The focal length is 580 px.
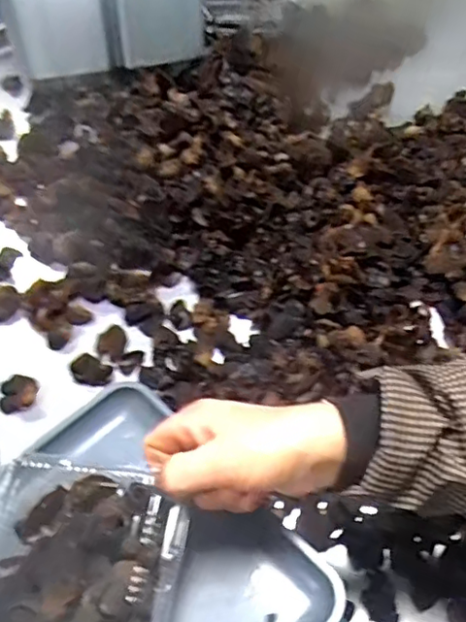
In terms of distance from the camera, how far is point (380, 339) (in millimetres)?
620

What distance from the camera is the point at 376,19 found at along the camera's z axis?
104.8 cm

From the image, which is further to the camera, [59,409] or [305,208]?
[305,208]

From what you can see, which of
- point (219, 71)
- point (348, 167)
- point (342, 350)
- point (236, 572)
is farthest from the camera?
point (219, 71)

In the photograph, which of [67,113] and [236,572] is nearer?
[236,572]

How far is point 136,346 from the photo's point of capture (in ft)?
2.103

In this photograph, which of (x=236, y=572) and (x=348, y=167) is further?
(x=348, y=167)

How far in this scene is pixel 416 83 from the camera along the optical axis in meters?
0.983

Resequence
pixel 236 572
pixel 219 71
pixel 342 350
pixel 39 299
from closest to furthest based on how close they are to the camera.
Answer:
pixel 236 572 < pixel 342 350 < pixel 39 299 < pixel 219 71

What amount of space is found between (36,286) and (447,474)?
1.629 feet

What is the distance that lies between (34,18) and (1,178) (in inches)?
7.77

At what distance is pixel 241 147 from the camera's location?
738 mm

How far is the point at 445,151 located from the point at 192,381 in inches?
18.44

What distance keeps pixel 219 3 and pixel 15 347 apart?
2.069 feet

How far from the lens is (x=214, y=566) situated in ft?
1.305

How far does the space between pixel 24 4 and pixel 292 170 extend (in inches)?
14.73

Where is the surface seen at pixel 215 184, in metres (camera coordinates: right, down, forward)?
(-0.020, -0.144, 0.678)

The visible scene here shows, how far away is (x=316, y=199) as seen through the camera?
706 millimetres

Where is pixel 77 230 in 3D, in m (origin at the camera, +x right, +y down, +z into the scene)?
(-0.179, -0.092, 0.697)

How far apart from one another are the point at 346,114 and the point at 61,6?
38.5cm

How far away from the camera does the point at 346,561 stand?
0.508m

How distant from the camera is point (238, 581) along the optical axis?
0.392 metres

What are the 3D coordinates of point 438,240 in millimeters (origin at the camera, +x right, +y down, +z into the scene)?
(236, -82, 660)
